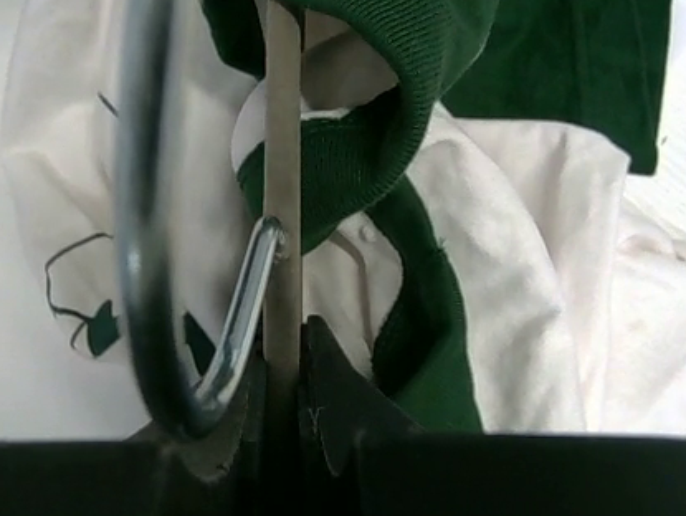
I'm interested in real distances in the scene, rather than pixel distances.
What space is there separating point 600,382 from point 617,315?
0.070 feet

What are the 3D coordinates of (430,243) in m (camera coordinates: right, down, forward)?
(0.023, -0.004, 0.177)

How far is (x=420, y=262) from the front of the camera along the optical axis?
0.178m

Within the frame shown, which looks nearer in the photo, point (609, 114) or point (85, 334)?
point (85, 334)

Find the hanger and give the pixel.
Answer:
(276,124)

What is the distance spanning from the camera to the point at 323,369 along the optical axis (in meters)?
0.107

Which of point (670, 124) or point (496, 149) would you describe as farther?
point (670, 124)

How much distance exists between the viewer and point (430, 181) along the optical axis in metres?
0.185

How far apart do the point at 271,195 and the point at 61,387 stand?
0.595 feet

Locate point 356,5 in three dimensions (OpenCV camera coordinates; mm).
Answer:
(2, -43, 109)

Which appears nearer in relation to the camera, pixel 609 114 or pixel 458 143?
pixel 458 143

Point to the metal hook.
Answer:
(154, 157)

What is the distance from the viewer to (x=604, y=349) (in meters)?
0.185

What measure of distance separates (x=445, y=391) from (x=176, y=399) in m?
0.088

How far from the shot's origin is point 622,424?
186mm

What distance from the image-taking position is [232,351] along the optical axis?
10.6 cm

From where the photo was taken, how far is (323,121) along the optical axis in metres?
0.123

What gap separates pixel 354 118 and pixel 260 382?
5.3cm

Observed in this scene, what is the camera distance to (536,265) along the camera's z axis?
0.594 ft
